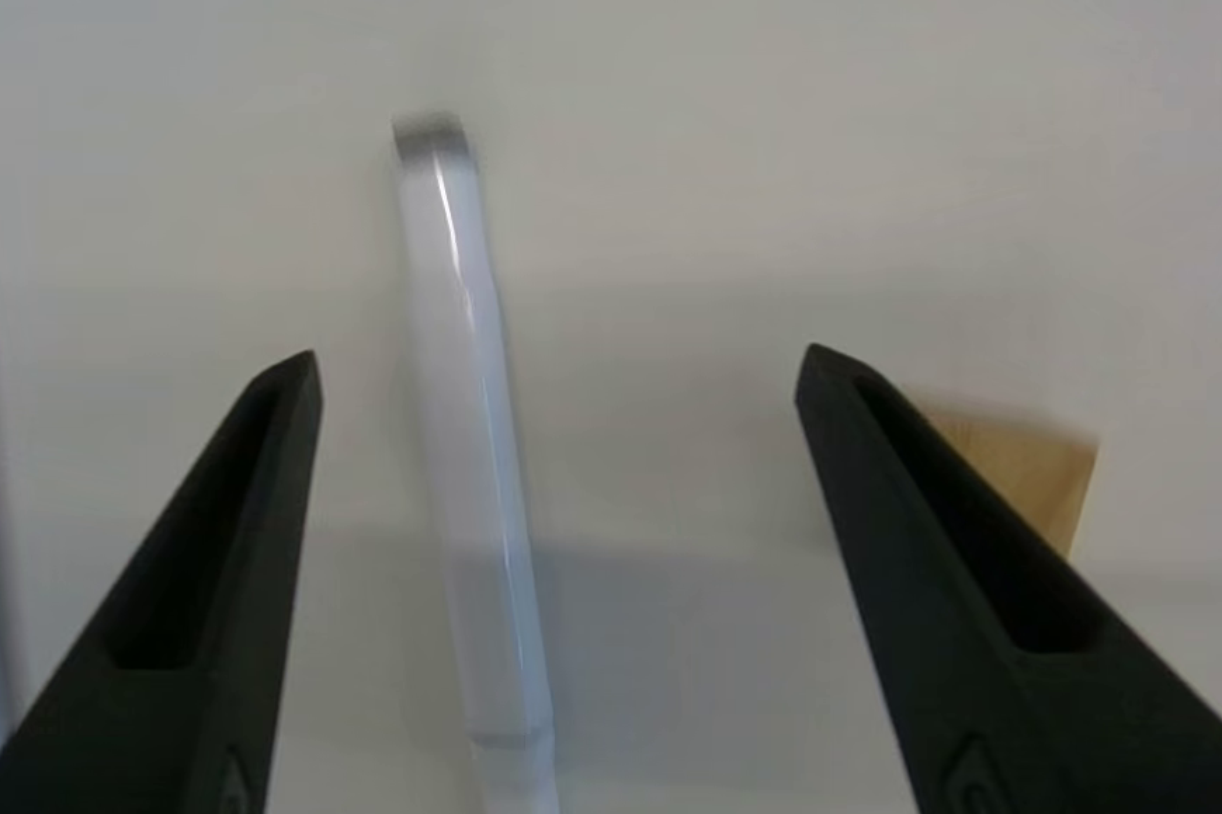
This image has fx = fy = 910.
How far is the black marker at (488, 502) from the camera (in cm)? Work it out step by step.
Real span ≈ 1.8 cm
Edges: (434, 510), (524, 498)
Span in the image = sqrt((524 - 434)^2 + (510 - 498)^2) = 91 px
Distance from the camera = focal length * real span / span in the image = 910 * 1.8 / 91 = 18.0 cm
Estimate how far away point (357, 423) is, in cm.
18.9
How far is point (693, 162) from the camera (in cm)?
16.5
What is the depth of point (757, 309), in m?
0.166
